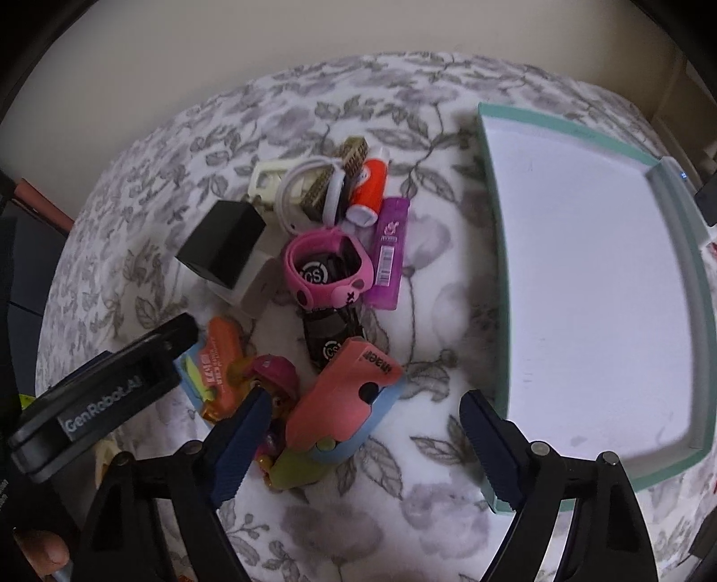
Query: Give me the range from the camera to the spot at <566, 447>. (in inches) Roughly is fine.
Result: Approx. 5 inches.
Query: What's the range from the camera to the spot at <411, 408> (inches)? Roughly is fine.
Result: Approx. 6 inches.
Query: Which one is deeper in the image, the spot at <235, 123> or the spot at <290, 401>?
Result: The spot at <235, 123>.
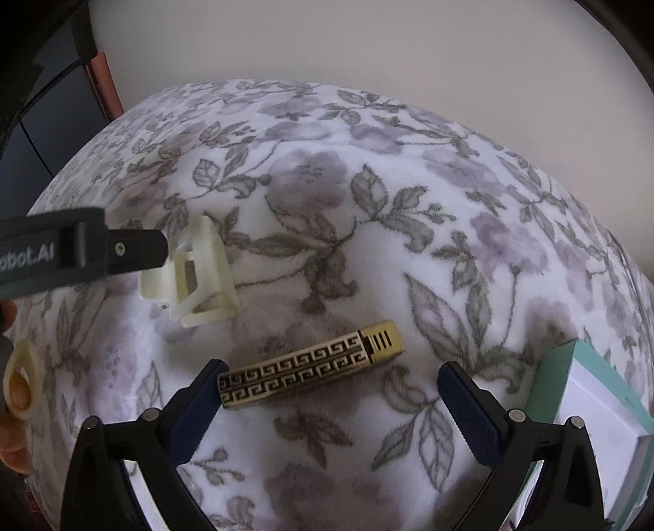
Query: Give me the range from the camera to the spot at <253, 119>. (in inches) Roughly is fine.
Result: Approx. 9 inches.
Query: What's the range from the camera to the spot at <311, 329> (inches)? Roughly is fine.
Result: Approx. 5 inches.
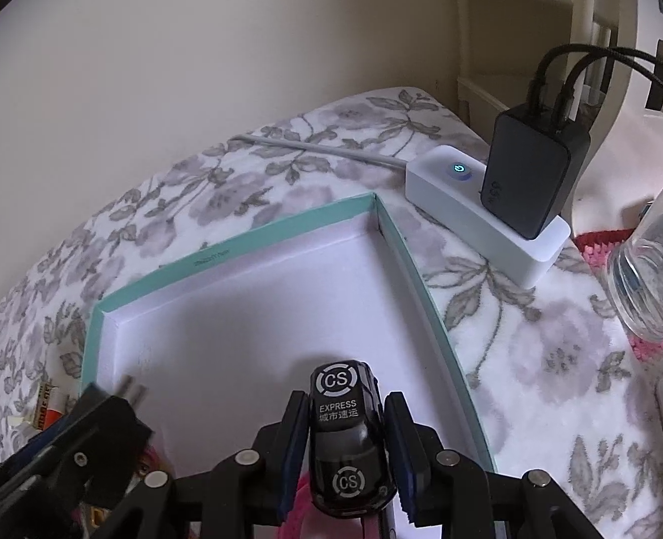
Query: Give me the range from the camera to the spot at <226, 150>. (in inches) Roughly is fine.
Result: Approx. 13 inches.
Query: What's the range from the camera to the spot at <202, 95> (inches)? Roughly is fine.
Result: Approx. 12 inches.
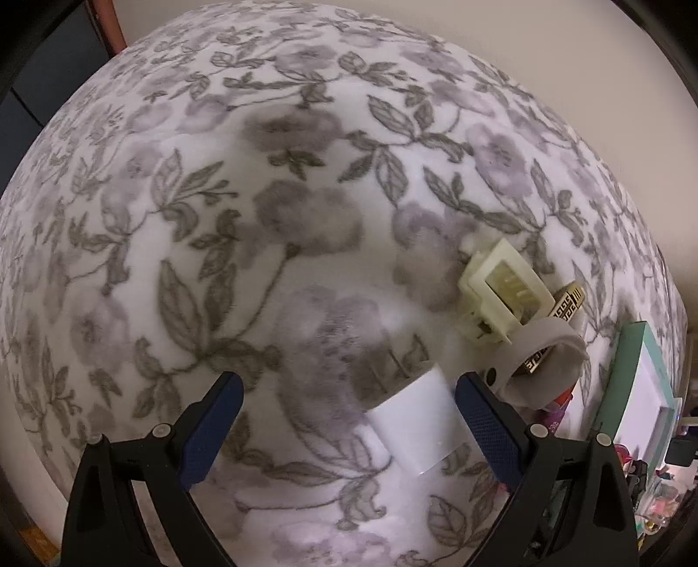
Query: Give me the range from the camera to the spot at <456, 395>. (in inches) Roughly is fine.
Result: Approx. 4 inches.
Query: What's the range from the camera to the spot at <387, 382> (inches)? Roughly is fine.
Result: Approx. 5 inches.
